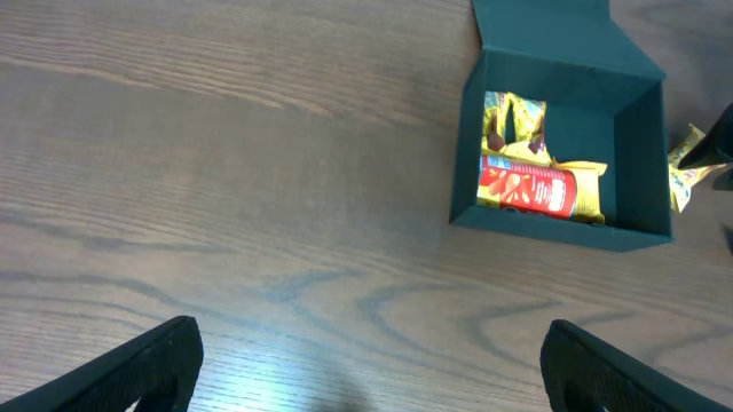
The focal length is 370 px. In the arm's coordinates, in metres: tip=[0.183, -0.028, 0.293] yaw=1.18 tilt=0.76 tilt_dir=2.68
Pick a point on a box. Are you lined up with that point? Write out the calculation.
Box: pixel (561, 57)
Where the gripper would land, going straight down: (347, 326)
Offset right in the picture ≈ 0.222 m
Offset up in the picture ≈ 0.275 m
Picture right, in the arm's axes = (cos(yaw), sin(yaw)) = (cos(1.18), sin(1.18)) = (0.381, 0.925)
Picture up, in the arm's axes = (-sin(yaw), cos(yaw)) = (-0.925, 0.381)
Move = offset right × picture right + offset up × picture up = 0.222 × (0.381, 0.925) + 0.275 × (-0.925, 0.381) = (-0.170, 0.310) m
Goal = tip + move = (0.183, -0.028) + (-0.170, 0.310) = (0.013, 0.282) m
Distance to move = √((-0.170)² + 0.310²) = 0.354 m
Lined up (within 0.02 m)? 0.354 ≥ 0.02, so no
